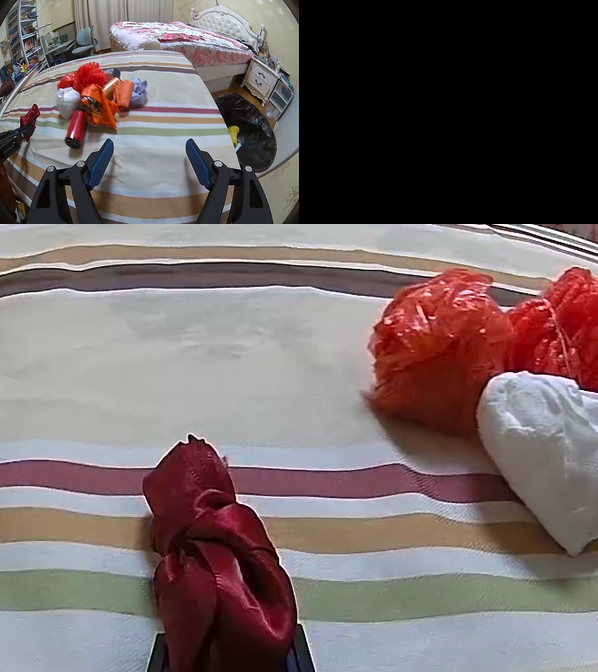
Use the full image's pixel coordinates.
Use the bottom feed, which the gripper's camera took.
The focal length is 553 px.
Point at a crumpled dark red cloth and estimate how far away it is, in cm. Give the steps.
Location: (221, 594)
Opposite edges: (161, 622), (294, 599)
Size in the image = √((294 − 161)² + (622 − 599)²) = 135 px
Physical size ≈ 2.7 cm
Distance from the camera = focal length × physical size ÷ size in the image = 553 × 2.7 ÷ 135 = 11.1 cm
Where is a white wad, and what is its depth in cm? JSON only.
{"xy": [553, 450], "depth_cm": 13.5}
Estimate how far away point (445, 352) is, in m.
0.161
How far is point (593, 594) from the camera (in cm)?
13.9
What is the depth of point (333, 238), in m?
0.297
